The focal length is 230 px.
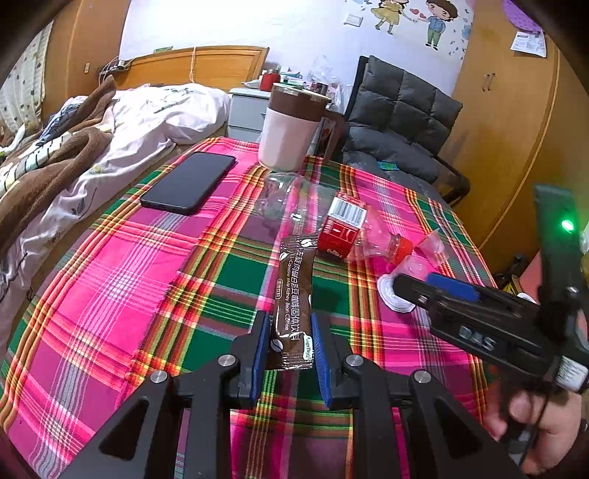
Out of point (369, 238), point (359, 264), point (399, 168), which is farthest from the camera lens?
point (399, 168)

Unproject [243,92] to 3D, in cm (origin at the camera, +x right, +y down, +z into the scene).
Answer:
(-18.9, -65.0, 70.0)

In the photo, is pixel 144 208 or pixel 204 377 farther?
pixel 144 208

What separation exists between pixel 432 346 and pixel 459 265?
182 mm

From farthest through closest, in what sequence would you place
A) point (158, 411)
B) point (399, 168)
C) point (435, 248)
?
1. point (399, 168)
2. point (435, 248)
3. point (158, 411)

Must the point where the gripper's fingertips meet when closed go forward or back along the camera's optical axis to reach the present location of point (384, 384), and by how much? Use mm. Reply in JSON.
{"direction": "back", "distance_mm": 67}

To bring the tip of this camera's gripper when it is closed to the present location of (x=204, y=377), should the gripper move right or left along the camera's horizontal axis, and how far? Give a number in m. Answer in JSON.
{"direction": "left", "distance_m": 0.031}

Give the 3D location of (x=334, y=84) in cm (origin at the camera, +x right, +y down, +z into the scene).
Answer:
(21.2, -86.9, 87.2)

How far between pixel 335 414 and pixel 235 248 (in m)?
0.16

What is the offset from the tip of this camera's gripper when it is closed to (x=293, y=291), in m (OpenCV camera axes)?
(0.001, -0.015, 0.001)

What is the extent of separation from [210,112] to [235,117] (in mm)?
108

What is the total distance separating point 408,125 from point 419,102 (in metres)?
0.11

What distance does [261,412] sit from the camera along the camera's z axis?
112mm

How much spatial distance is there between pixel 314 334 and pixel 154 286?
0.13 metres

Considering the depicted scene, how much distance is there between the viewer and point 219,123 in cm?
76.7

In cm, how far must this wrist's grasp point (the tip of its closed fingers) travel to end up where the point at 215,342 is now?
5.5

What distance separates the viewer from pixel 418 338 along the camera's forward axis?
6.87 inches

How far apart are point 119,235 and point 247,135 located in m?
0.79

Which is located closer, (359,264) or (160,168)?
(359,264)

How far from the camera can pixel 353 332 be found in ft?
0.55

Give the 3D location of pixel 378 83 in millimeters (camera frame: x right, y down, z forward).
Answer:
(303, -609, 574)

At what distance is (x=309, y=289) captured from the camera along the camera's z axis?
0.13 m

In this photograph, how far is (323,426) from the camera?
112 millimetres

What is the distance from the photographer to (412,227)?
0.32 metres

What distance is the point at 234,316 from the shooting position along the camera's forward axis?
0.510ft

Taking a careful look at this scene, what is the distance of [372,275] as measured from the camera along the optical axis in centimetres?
22.0

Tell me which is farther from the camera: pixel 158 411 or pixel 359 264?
pixel 359 264
